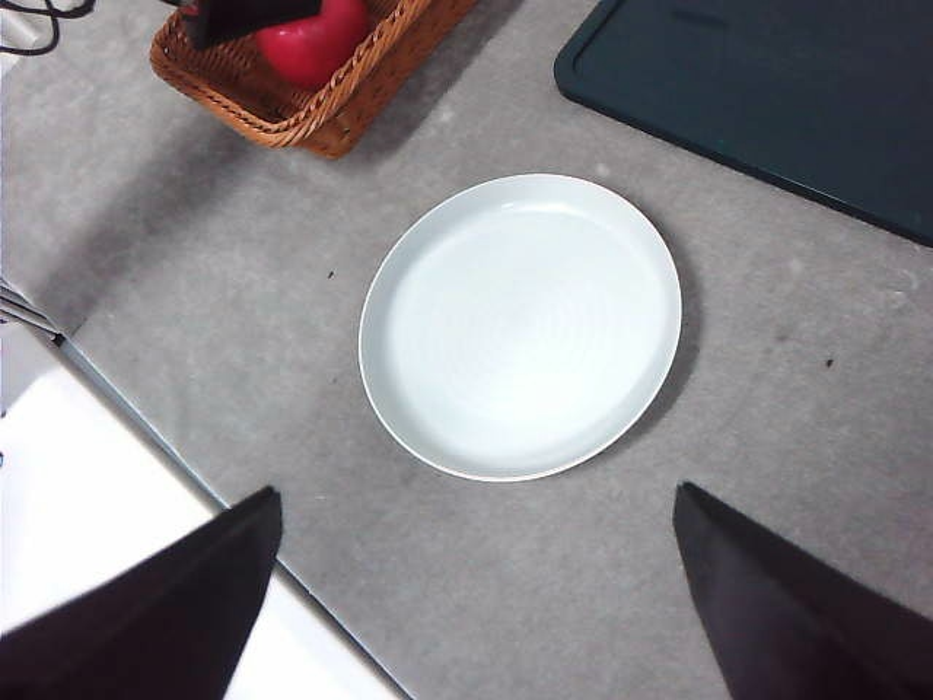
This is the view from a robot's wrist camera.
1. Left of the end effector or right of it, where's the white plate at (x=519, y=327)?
Right
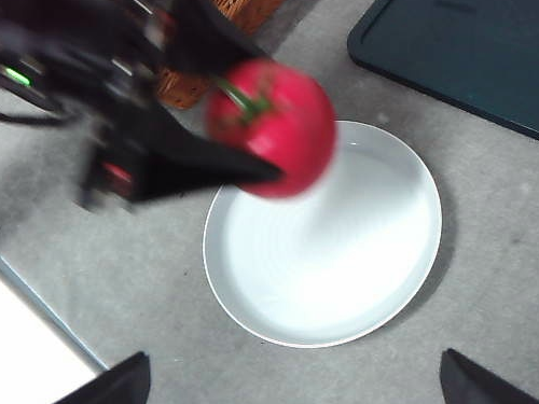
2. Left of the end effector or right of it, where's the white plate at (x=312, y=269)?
Right
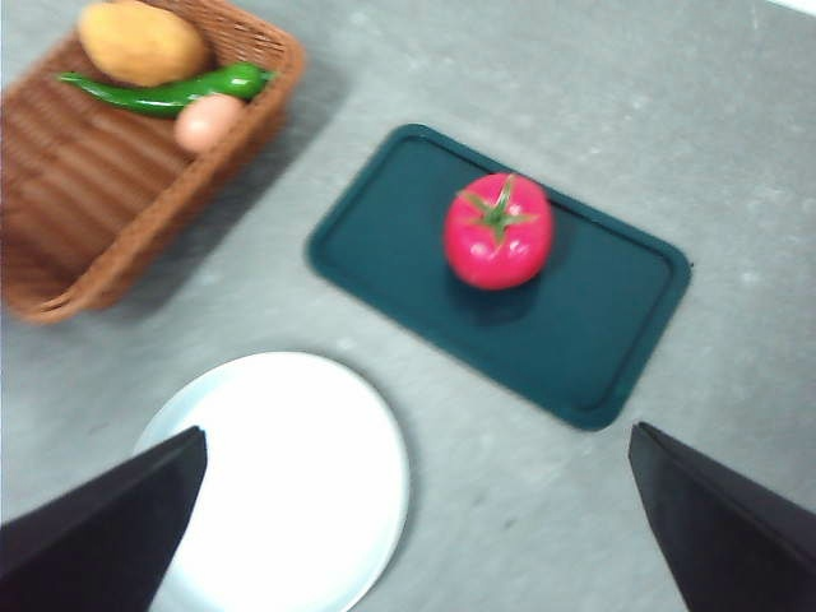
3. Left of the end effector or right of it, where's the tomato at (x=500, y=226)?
Right
